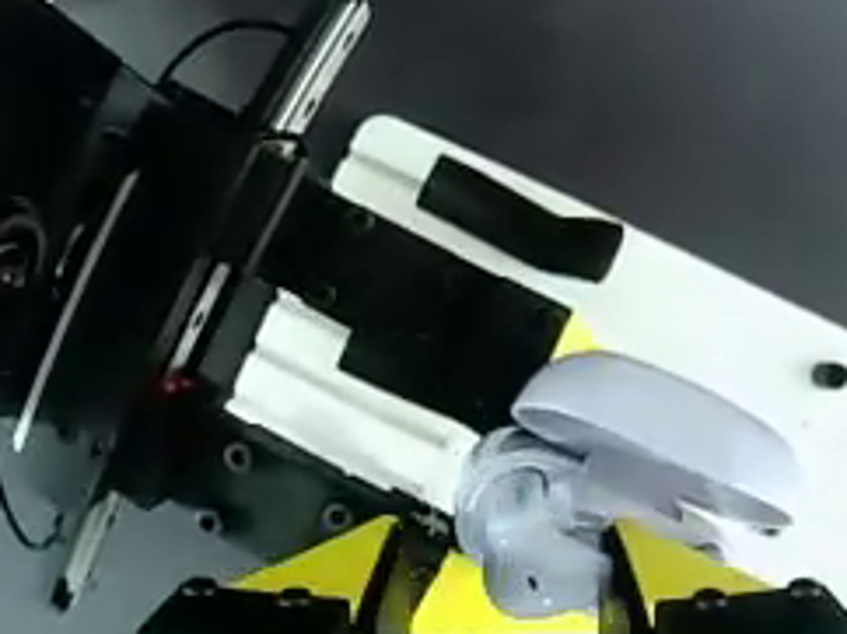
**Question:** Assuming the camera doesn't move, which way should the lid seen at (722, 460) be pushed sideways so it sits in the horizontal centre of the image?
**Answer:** Left.

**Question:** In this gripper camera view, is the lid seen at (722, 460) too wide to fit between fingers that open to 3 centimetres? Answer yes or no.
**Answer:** No.

